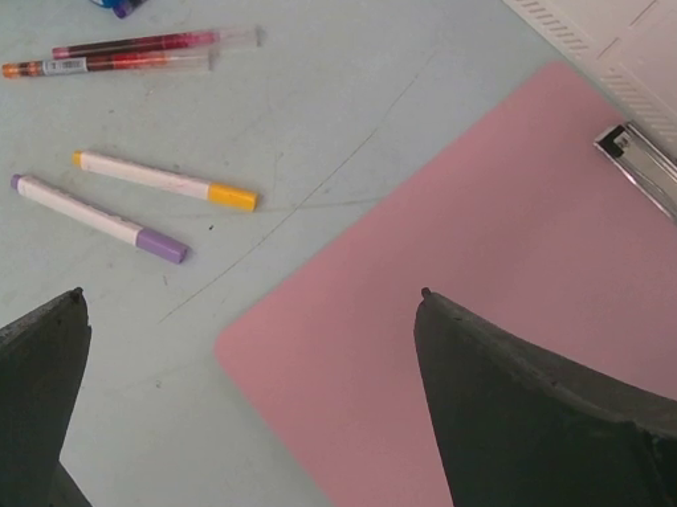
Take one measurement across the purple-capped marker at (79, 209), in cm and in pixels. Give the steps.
Actual size ≈ 12.3 cm
Opposite edges: (11, 179), (185, 256)
Apparent size = √((185 − 11)² + (256 − 179)²) = 190 px
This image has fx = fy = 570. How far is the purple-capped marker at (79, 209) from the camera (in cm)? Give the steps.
Distance from the camera = focal length × actual size / apparent size = 570 × 12.3 / 190 = 36.9 cm
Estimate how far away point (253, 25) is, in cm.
40.3
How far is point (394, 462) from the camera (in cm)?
32.7
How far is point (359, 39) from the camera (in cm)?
40.1
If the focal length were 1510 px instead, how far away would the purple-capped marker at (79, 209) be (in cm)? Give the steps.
Distance from the camera = focal length × actual size / apparent size = 1510 × 12.3 / 190 = 97.8 cm
